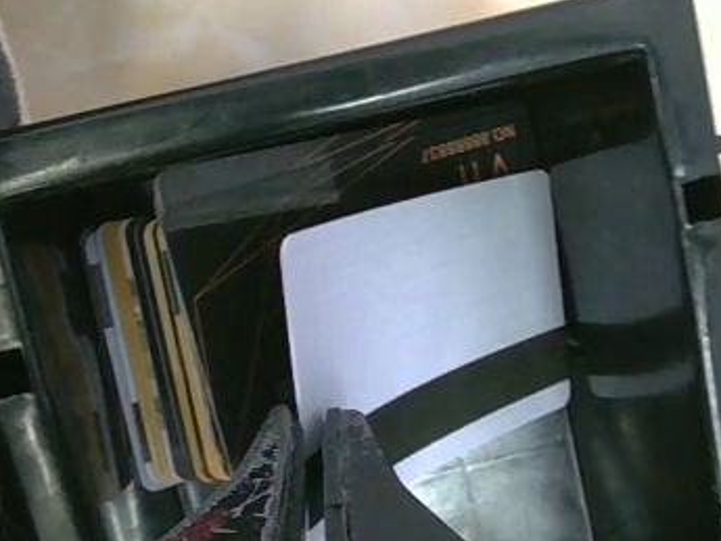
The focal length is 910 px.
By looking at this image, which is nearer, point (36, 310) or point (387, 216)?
point (36, 310)

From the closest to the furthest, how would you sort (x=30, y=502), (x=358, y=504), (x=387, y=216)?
1. (x=358, y=504)
2. (x=30, y=502)
3. (x=387, y=216)

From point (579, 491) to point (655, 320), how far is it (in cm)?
7.9

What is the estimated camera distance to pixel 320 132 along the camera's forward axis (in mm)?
143

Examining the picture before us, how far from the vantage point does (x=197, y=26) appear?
8.18 inches

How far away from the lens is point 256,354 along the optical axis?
165 millimetres

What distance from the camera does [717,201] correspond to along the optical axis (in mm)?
148

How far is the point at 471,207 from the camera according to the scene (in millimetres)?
179

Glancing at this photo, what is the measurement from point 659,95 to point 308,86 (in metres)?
0.055

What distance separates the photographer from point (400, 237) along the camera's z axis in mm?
170

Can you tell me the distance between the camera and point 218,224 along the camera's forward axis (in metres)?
0.162

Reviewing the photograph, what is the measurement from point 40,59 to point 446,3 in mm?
94

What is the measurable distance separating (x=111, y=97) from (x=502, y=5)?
94 mm

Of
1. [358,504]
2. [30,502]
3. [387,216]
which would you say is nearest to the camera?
[358,504]

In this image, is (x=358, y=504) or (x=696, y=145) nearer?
(x=358, y=504)

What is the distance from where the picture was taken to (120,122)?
13.5 centimetres

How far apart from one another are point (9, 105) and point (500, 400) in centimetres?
11.2

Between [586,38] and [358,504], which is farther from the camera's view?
[586,38]

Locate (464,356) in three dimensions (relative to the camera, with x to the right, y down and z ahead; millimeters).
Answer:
(21, 17, 180)

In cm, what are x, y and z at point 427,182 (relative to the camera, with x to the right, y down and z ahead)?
(1.3, -1.7, 17.7)

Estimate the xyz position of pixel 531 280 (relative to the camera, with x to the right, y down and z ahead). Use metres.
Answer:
(0.036, 0.002, 0.191)

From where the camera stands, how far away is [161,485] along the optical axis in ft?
0.560

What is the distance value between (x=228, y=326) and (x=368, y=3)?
9.1cm
